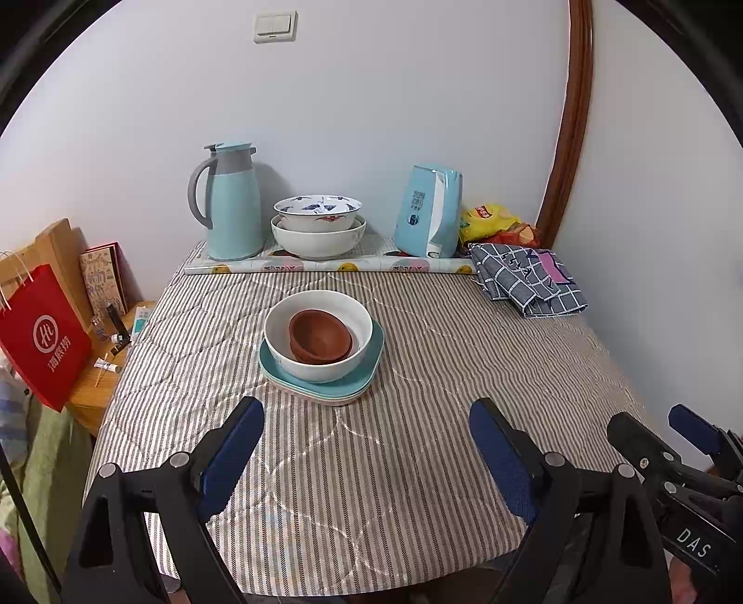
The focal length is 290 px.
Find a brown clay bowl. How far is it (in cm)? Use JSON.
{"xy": [321, 338], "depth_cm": 32.9}
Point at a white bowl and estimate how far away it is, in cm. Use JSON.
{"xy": [334, 303], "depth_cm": 35.4}
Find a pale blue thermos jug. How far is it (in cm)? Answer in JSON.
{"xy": [233, 196], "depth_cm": 46.0}
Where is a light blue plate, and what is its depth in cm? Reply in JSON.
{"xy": [357, 380], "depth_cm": 31.0}
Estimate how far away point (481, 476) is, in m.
0.263
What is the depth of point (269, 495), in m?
0.229
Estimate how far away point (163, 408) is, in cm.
27.6
